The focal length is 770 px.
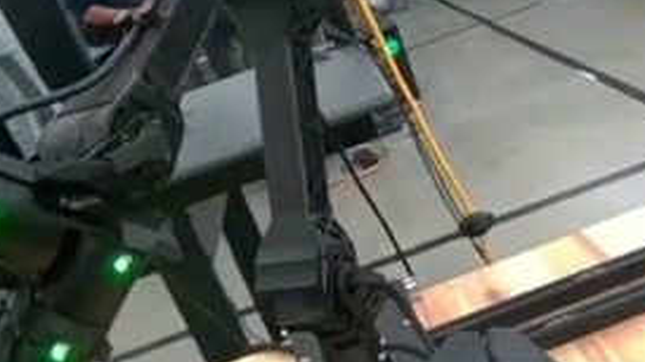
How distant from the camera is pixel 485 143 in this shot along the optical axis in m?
3.58

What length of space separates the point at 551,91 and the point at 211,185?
3.15m

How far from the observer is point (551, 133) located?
11.180ft

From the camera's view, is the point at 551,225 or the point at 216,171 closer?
the point at 216,171

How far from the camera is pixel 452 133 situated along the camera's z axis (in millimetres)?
3876

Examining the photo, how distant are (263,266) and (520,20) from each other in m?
5.20

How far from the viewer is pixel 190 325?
1.17 m

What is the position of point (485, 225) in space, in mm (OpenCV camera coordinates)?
(277, 76, 1272)

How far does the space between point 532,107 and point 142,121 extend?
352.7cm

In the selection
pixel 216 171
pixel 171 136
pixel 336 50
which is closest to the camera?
pixel 171 136

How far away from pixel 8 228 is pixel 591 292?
1.632 ft

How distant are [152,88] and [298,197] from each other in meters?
0.18

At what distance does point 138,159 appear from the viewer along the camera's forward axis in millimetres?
455

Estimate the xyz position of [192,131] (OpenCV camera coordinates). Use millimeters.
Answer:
(-209, -79, 1301)

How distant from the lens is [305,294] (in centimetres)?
61.1

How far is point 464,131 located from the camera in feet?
12.64

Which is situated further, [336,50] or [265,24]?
[336,50]

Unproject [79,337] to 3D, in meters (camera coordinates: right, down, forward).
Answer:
(-0.134, 0.088, 0.438)

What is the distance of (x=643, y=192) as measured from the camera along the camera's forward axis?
2.60m

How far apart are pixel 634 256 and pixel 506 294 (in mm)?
129

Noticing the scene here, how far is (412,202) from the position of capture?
322.8cm

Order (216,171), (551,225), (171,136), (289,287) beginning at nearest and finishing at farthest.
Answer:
(171,136), (289,287), (216,171), (551,225)

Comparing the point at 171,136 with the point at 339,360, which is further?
the point at 339,360
